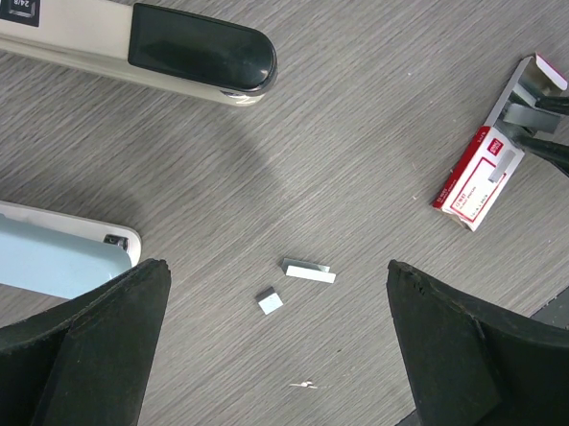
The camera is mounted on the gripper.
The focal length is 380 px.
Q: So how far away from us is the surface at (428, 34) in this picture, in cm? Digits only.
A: 24.6
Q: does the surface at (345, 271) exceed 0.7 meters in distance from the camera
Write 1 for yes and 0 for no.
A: 0
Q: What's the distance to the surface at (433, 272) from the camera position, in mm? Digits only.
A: 297
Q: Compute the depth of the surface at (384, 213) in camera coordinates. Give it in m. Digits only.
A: 0.272
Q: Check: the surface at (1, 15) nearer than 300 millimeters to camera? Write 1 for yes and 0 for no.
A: 1
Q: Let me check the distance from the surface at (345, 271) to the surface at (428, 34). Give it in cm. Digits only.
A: 16.9
